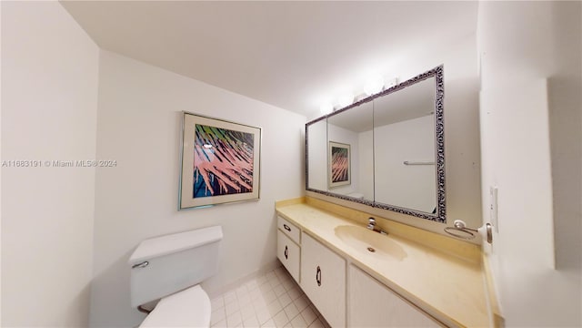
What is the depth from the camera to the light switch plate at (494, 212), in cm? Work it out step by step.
Opposite edges: (494, 186), (494, 231)
Physical span parallel to the image plane: about 14.4 cm
Apparent span = 231 - 186 = 45 px
Focal length: about 160 px
Depth = focal length * physical span / apparent span = 160 * 14.4 / 45 = 51.2 cm
